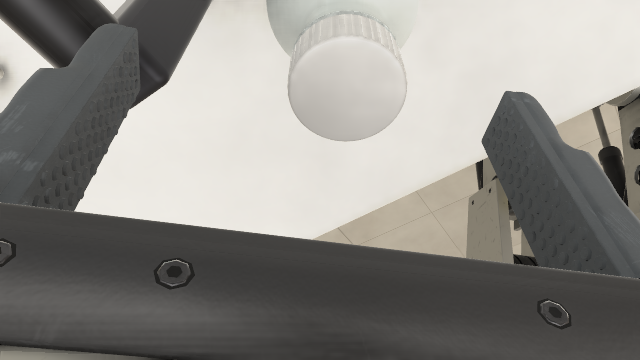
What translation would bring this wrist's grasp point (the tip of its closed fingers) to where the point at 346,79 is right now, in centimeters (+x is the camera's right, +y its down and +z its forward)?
(0.6, 0.0, -1.5)

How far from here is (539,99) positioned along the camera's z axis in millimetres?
341

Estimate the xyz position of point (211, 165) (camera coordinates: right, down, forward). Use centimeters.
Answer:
(-8.5, -1.1, 38.2)

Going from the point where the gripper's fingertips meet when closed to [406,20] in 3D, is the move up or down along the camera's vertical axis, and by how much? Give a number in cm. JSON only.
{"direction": "up", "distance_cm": 3.1}

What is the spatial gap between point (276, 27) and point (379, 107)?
6.8cm

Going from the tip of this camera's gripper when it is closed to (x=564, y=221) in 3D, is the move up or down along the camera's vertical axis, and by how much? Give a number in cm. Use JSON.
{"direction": "down", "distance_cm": 3.8}

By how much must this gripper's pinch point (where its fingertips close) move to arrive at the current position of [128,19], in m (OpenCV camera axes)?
(-0.062, -0.023, 0.005)

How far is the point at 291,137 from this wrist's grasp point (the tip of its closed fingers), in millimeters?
216

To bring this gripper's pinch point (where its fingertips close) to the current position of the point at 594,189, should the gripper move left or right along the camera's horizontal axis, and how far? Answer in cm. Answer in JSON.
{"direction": "right", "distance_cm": 6.3}

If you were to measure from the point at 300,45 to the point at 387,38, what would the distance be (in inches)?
0.97

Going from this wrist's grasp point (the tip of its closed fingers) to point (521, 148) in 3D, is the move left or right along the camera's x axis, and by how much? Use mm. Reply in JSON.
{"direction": "right", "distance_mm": 55}

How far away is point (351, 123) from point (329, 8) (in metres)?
0.04

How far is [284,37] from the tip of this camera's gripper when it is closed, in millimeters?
44

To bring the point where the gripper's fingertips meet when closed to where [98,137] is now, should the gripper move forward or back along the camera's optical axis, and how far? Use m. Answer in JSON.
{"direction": "back", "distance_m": 0.036}

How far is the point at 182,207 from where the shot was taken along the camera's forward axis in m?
0.41

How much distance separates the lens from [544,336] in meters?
0.06

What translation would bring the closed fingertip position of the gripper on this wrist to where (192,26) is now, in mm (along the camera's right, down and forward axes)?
(-51, -32, 39)

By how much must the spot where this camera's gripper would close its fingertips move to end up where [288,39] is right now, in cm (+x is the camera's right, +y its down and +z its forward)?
(-1.3, -2.4, 3.0)

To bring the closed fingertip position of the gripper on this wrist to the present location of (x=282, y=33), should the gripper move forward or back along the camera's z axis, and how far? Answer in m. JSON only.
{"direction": "forward", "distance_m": 0.033}

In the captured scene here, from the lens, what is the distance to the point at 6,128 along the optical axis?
9.3 cm
